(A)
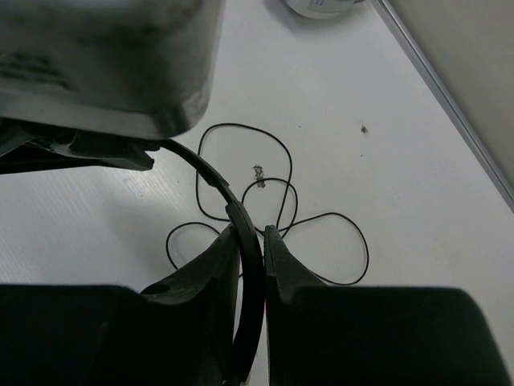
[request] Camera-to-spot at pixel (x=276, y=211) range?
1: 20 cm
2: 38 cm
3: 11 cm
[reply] 2: 38 cm
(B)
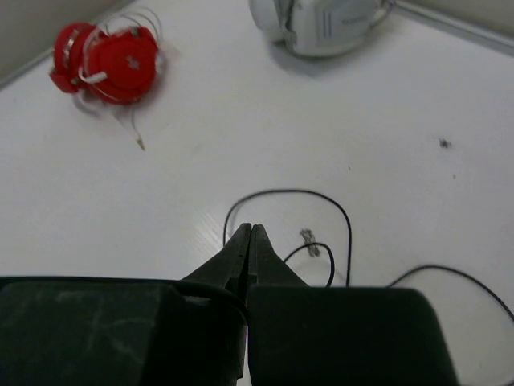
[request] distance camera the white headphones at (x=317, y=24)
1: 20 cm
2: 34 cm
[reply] 2: 34 cm
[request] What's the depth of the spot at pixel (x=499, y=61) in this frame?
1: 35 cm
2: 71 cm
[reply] 1: 35 cm
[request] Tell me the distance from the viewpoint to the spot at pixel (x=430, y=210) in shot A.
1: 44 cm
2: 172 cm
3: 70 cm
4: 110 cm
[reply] 1: 44 cm
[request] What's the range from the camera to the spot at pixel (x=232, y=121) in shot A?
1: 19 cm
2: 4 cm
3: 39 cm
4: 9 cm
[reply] 3: 39 cm
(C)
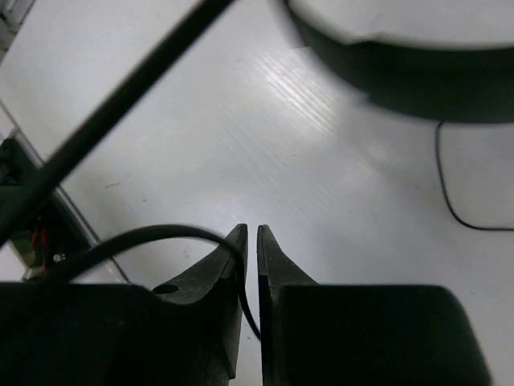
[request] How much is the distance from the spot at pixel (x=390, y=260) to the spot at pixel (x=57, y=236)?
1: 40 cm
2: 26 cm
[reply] 1: 40 cm
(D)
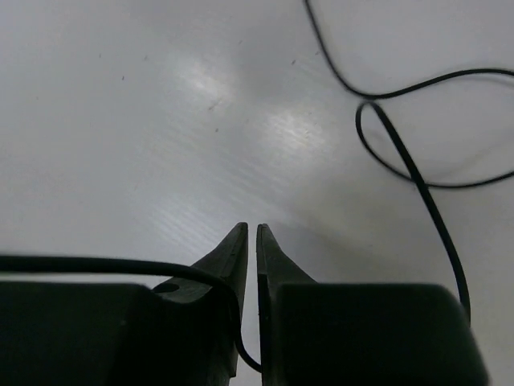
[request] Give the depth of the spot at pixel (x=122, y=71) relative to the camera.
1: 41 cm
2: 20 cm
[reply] 2: 20 cm
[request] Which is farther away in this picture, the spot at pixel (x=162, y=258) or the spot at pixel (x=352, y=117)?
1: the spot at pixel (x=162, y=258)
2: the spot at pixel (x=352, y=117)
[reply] 1: the spot at pixel (x=162, y=258)
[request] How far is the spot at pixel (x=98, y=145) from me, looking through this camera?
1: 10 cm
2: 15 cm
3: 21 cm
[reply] 3: 21 cm
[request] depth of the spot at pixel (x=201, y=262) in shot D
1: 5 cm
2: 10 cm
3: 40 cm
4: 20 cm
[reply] 2: 10 cm
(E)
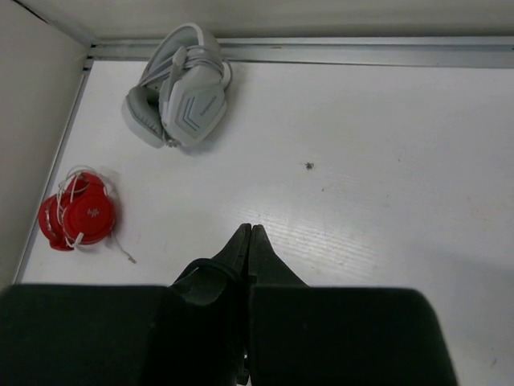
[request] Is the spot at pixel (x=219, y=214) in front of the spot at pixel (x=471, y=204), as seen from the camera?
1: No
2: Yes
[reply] 1: No
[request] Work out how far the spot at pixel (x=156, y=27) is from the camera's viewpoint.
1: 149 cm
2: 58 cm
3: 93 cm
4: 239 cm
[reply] 2: 58 cm
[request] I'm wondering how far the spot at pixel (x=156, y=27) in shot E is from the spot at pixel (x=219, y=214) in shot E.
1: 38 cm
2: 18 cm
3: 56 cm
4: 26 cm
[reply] 1: 38 cm
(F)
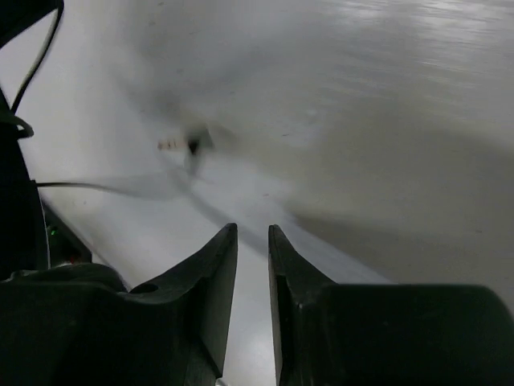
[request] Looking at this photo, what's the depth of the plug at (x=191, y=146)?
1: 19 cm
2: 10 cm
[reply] 1: 19 cm
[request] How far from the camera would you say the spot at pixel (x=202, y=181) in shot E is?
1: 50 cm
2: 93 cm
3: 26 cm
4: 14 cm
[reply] 1: 50 cm
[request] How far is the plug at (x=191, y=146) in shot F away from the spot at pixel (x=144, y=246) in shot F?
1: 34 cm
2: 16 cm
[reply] 2: 16 cm
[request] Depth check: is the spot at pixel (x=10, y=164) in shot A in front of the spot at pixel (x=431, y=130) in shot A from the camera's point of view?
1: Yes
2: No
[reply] 1: Yes
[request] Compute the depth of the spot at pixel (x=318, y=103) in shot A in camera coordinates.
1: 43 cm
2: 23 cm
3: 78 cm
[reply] 1: 43 cm
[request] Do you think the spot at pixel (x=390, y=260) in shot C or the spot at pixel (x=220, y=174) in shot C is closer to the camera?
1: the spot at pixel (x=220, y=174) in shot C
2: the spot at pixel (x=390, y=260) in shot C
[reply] 2: the spot at pixel (x=390, y=260) in shot C
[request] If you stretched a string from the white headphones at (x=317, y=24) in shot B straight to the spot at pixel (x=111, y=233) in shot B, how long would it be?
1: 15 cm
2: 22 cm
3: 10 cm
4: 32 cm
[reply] 4: 32 cm
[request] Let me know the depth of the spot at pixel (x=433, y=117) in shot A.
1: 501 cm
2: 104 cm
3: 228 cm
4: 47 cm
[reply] 4: 47 cm
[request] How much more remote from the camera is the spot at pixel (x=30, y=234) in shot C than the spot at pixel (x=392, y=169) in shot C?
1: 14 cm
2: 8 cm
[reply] 1: 14 cm
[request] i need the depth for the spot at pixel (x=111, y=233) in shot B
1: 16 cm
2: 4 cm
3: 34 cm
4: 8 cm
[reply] 3: 34 cm
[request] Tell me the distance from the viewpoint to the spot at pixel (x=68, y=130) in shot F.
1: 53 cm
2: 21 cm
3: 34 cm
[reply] 3: 34 cm
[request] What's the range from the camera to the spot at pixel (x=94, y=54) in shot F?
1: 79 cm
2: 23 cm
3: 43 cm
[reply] 2: 23 cm
